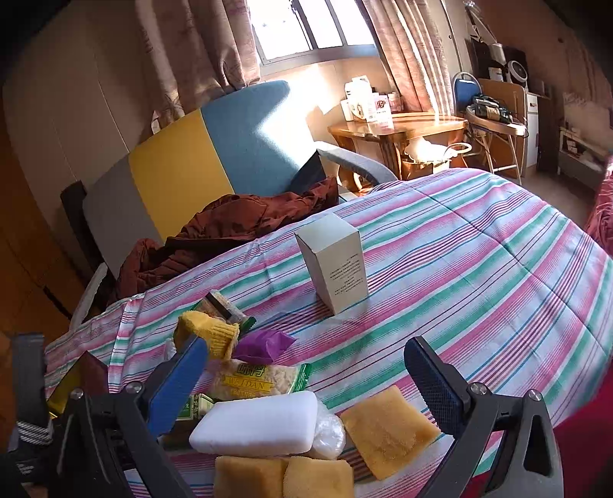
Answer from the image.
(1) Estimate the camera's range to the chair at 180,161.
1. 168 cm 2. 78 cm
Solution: 2.
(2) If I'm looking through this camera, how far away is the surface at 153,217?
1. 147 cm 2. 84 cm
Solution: 2.
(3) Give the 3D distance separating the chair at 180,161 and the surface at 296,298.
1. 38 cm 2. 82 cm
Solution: 2.
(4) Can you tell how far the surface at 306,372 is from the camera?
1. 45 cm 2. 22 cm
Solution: 2.
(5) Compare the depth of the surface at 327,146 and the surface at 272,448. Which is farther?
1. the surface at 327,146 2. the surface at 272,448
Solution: 1.
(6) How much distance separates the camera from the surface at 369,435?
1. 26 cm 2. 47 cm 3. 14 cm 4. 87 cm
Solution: 3.
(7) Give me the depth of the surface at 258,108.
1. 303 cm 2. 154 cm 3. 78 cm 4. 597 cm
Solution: 3.
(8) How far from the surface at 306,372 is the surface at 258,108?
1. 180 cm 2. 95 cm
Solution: 2.
